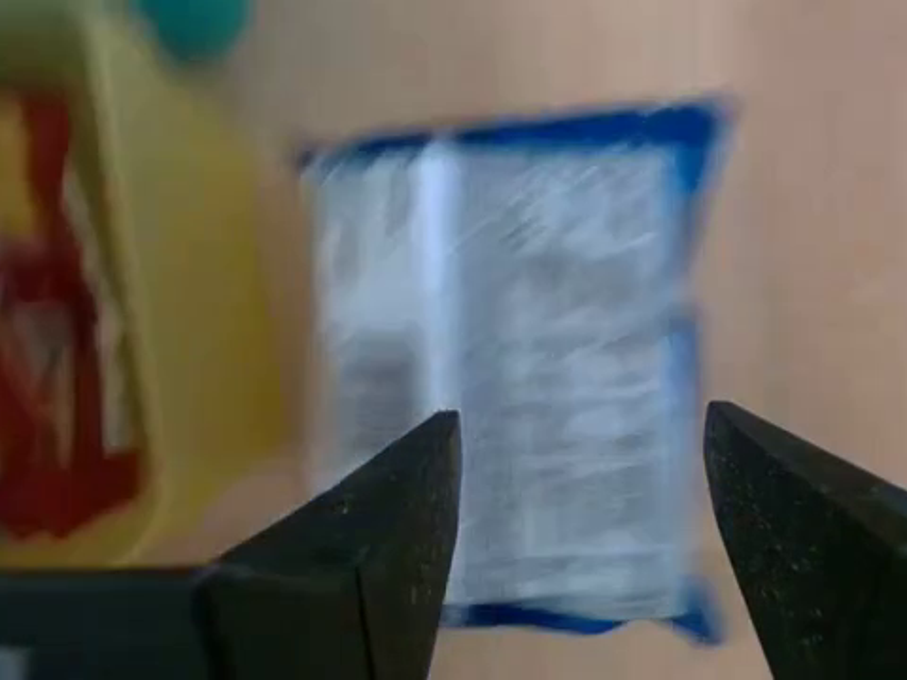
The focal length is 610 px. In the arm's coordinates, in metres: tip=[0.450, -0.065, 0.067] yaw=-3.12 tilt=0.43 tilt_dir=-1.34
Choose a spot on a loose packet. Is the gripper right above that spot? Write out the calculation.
Loose packet: pixel (513, 359)
Spot straight below the gripper: (579, 413)
Error right in the image ~ -0.017 m
Error up in the image ~ 0.015 m
Image right, in the arm's axes = (cos(yaw), sin(yaw)) = (cos(-3.12), sin(-3.12)) = (-1.000, -0.022)
Image up, in the arm's axes = (-sin(yaw), cos(yaw)) = (0.022, -1.000)
Move = error right * image right + error up * image up = -0.017 * (-1.000, -0.022) + 0.015 * (0.022, -1.000) = (0.017, -0.015) m
Goal = tip + move = (0.450, -0.065) + (0.017, -0.015) = (0.467, -0.080) m
Length of the move = sqrt(0.017**2 + (-0.015)**2) = 0.023 m
Lined up (within 0.02 m)? 0.023 >= 0.02, so no
